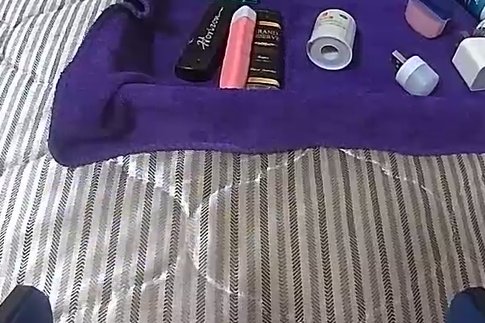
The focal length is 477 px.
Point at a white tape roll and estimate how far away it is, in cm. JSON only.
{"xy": [332, 39], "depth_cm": 29.6}
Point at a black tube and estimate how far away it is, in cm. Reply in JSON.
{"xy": [202, 44], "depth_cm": 30.3}
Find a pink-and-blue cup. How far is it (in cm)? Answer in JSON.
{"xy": [427, 4], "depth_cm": 32.5}
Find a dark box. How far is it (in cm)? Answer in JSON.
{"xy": [266, 48], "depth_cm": 30.7}
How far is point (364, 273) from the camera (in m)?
0.238
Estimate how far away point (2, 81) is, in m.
0.297
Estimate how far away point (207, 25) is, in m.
0.317
